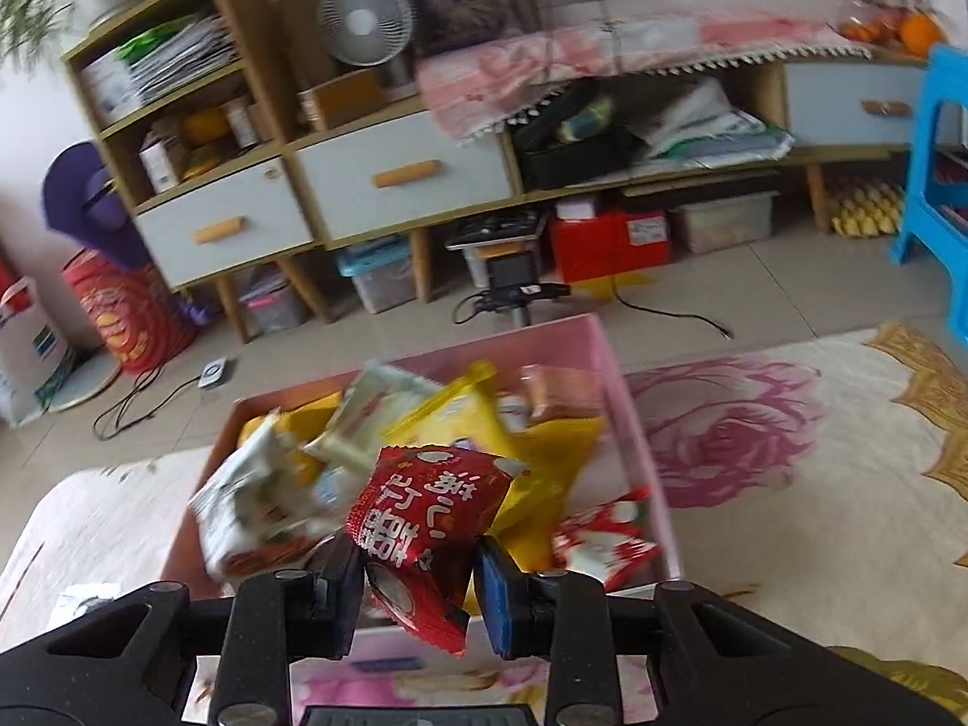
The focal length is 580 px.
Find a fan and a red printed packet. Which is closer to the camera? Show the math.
Fan: at (364, 16), depth ≈ 88.5 cm
Red printed packet: at (420, 515), depth ≈ 13.1 cm
Compare the depths: 13.1 < 88.5
Closer to the camera: red printed packet
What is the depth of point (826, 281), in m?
0.84
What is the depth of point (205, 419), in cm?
110.7
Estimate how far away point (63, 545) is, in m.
0.40
